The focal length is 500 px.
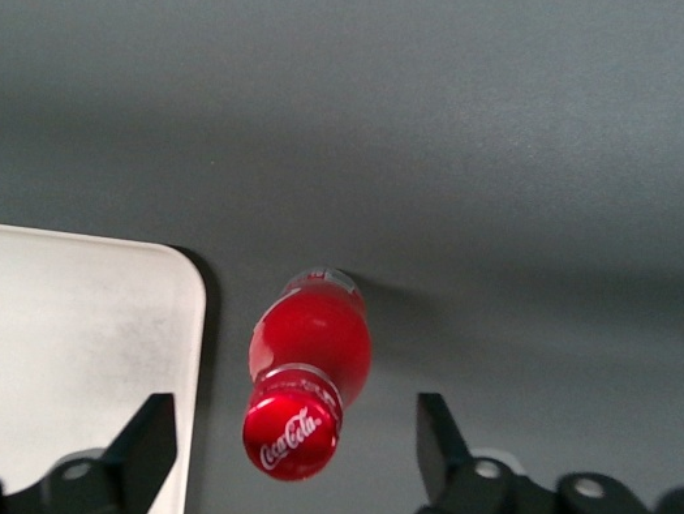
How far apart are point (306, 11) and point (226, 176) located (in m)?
0.112

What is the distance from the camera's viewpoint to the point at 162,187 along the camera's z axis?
306 mm

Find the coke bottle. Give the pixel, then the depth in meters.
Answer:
(304,376), 0.143 meters

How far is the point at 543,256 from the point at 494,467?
0.236 meters

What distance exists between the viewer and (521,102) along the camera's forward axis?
305 millimetres

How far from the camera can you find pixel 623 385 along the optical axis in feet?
1.061

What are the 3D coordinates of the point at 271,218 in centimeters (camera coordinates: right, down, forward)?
(-4.4, -2.4, 30.9)

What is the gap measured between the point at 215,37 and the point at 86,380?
9.07 inches

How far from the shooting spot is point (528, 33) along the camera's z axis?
30.1 centimetres

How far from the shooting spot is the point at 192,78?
0.300m

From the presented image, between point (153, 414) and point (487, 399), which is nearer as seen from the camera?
point (153, 414)

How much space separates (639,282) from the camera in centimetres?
31.7

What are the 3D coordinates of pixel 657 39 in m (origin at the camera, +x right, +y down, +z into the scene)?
(0.189, -0.131, 0.302)

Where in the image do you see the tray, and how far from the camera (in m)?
(43, 354), 0.314 m

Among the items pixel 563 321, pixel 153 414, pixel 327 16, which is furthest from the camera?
pixel 563 321

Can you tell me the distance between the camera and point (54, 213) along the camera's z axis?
0.306 meters

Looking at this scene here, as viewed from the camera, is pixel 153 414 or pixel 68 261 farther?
pixel 68 261

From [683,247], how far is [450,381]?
16.6cm

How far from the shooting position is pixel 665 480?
0.330 m
